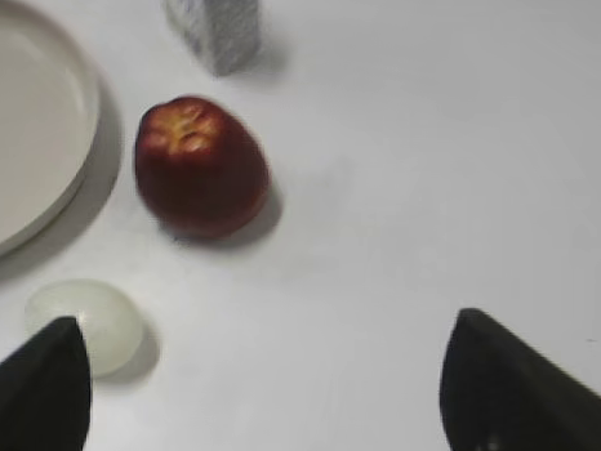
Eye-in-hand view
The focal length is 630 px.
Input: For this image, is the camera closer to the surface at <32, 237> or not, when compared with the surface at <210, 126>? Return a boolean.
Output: false
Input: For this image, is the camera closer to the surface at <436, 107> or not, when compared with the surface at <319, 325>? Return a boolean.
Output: false
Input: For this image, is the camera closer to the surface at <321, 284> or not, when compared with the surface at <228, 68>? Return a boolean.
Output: true
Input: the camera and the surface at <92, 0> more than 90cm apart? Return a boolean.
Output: false
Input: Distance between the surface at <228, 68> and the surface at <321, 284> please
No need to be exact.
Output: around 14cm
